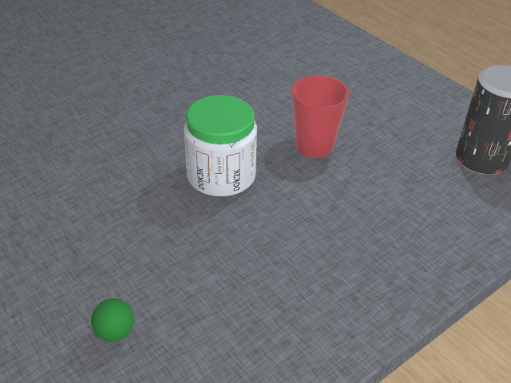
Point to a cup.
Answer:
(318, 120)

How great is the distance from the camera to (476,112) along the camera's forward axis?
755mm

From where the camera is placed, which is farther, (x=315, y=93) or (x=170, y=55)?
(x=170, y=55)

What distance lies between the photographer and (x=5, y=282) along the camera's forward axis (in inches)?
26.00

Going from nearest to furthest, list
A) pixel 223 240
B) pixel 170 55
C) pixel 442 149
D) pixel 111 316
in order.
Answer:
pixel 111 316 → pixel 223 240 → pixel 442 149 → pixel 170 55

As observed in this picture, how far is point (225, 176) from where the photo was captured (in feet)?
2.40

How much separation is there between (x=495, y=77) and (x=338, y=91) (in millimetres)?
182

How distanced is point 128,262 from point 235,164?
160 millimetres

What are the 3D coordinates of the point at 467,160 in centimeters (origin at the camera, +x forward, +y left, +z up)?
(79.5, -26.2, 3.8)

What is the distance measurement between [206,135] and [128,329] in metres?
0.22

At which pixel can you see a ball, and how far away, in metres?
(112,320), 0.586 metres

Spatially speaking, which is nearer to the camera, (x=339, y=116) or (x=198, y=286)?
(x=198, y=286)

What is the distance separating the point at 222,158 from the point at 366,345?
0.829 ft

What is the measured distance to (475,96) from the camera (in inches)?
29.60

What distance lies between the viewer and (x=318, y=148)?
80.3 cm

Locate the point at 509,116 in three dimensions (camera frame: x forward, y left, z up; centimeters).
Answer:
(73.3, -28.9, 8.5)

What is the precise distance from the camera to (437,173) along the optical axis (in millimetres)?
799

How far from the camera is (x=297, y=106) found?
769 millimetres

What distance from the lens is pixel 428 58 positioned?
97.00 inches
